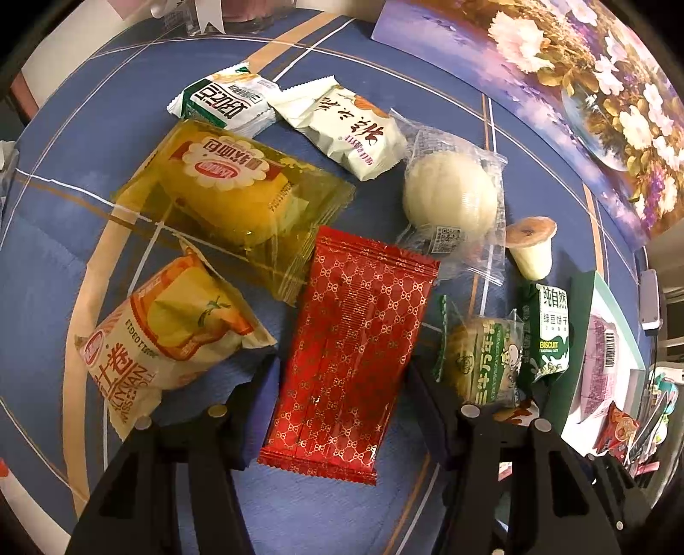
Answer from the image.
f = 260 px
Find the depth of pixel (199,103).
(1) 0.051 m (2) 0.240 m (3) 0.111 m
(3)
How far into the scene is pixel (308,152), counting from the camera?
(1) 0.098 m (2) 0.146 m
(2)
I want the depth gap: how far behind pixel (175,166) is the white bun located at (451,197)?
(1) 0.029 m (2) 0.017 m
(1)
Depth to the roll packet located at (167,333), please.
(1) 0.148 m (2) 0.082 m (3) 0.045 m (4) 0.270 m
(2)
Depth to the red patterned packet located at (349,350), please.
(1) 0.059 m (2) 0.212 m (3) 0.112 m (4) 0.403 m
(3)
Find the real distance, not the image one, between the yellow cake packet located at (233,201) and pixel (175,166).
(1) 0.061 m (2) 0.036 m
(2)
